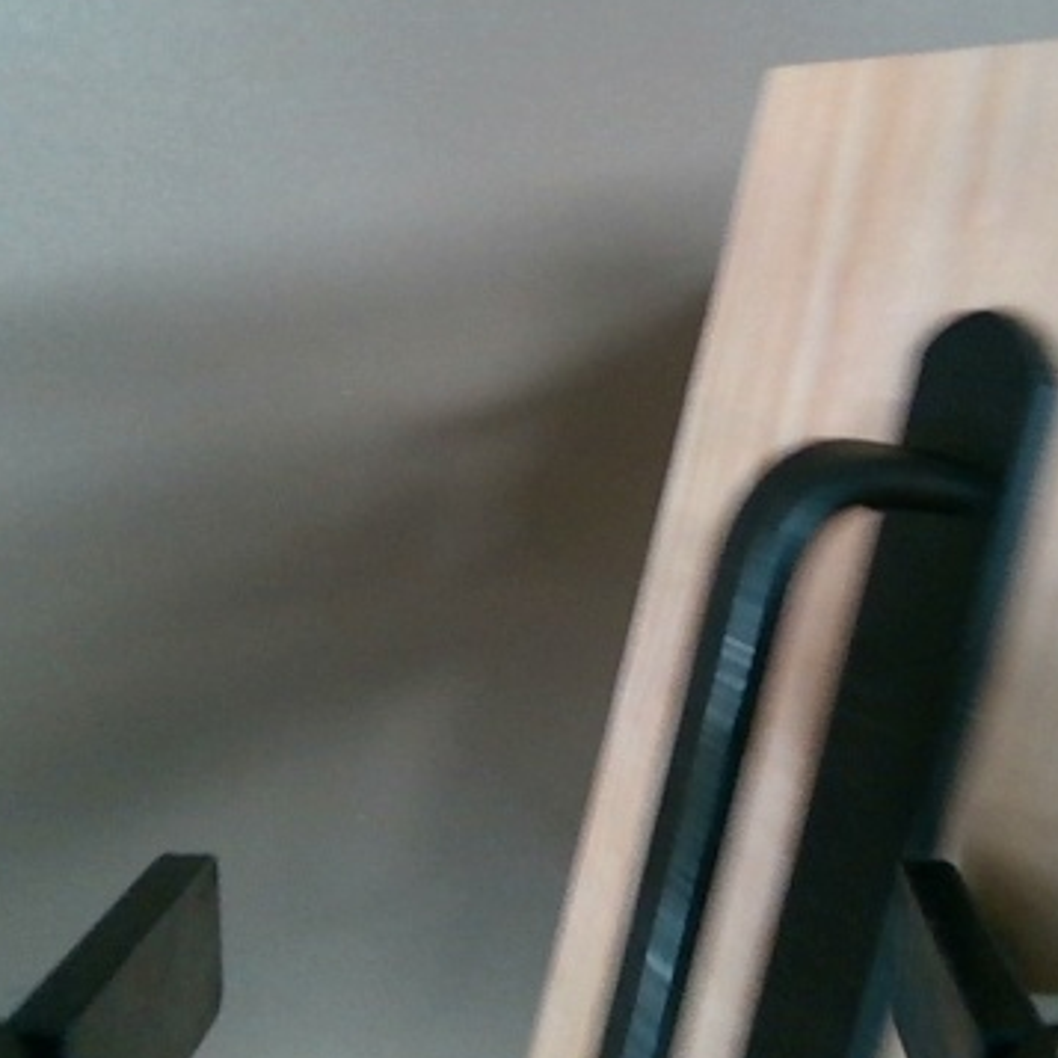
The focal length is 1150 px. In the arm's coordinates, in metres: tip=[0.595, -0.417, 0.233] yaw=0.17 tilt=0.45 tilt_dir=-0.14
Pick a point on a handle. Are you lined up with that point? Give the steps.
Handle: at (828, 795)
Where the gripper would land: (287, 427)
Gap right in the image ≈ 0.044 m
Gap up in the image ≈ -0.005 m
Image right, in the arm's axes = (cos(yaw), sin(yaw)) = (cos(0.17), sin(0.17)) = (0.986, 0.169)
Image up, in the arm's axes = (-sin(yaw), cos(yaw)) = (-0.169, 0.986)
Move = gap right × image right + gap up × image up = 0.044 × (0.986, 0.169) + (-0.005) × (-0.169, 0.986) = (0.044, 0.003) m
New position = tip + move = (0.595, -0.417) + (0.044, 0.003) = (0.639, -0.414) m
Length of the move = √(0.044² + 0.003²) = 0.044 m
Lined up (within 0.02 m)? 0.044 ≥ 0.02, so no
